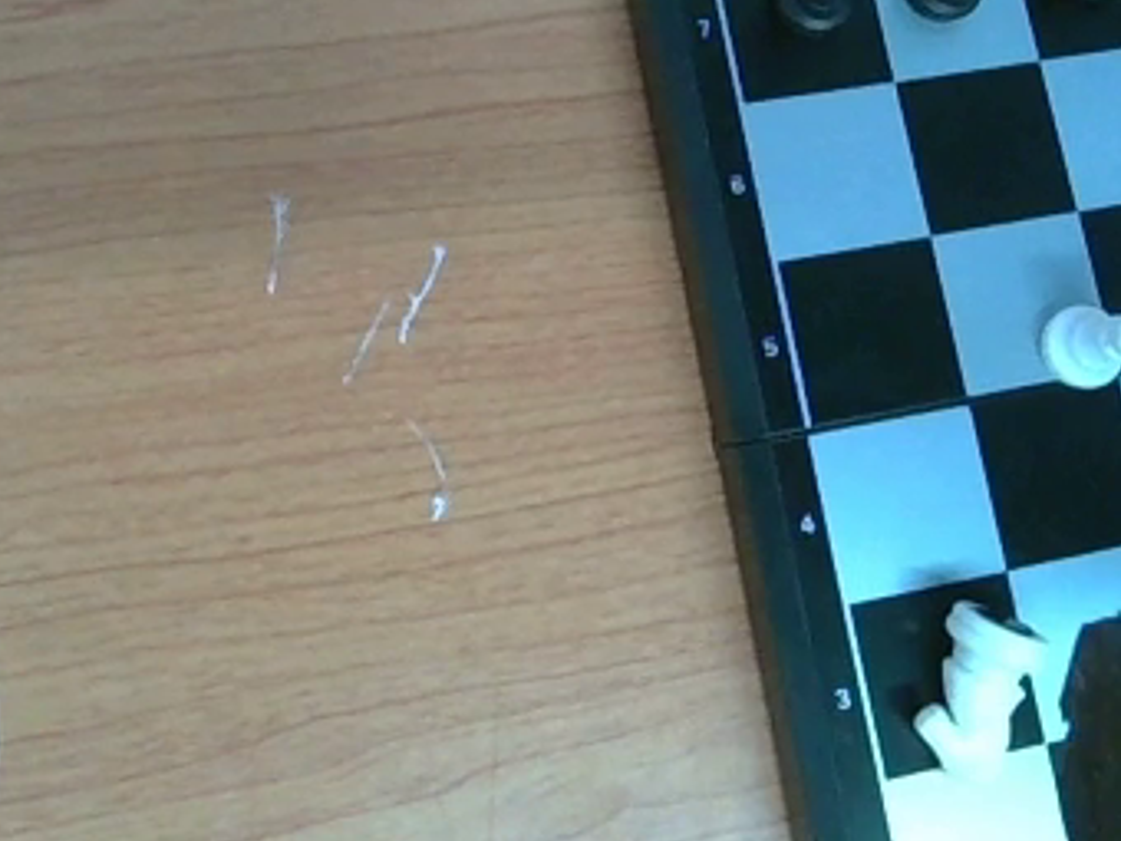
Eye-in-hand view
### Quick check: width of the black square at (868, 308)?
3.0 centimeters

